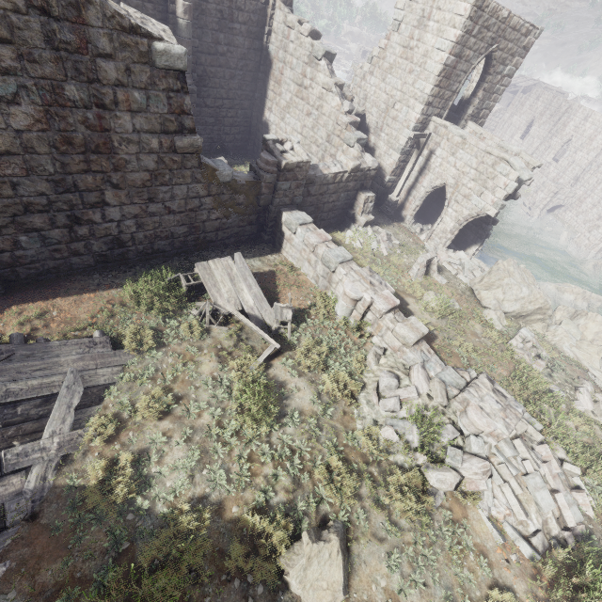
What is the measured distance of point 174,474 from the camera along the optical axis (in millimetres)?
5789

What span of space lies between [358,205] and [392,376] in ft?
31.1

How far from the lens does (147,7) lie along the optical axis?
12.7 meters

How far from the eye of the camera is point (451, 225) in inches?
645

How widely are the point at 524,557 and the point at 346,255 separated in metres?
8.51

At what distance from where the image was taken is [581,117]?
35.5 meters

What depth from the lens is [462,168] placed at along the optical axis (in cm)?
1534

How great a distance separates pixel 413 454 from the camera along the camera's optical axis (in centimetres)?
701

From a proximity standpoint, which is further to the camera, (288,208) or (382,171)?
(382,171)

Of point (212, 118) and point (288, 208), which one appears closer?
point (288, 208)

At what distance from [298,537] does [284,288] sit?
7068 millimetres

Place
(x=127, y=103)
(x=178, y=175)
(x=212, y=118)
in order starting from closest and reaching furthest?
(x=127, y=103)
(x=178, y=175)
(x=212, y=118)

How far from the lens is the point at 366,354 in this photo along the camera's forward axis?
927 cm

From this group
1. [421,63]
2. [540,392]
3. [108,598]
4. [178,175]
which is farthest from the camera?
[421,63]

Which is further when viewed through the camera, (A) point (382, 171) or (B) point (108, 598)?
(A) point (382, 171)

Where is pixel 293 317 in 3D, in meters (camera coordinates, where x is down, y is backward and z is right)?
(0.53, -9.62, -0.26)

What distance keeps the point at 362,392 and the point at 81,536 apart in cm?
611

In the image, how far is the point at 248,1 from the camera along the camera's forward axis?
1457 cm

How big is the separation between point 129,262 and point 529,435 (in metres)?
12.6

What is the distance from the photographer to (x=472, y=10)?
12.9 metres

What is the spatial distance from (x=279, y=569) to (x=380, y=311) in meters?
6.45

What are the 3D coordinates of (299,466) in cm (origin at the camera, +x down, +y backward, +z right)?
(349, -636, -3)

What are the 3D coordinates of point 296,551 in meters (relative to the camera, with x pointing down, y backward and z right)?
(4.33, -5.20, -0.07)
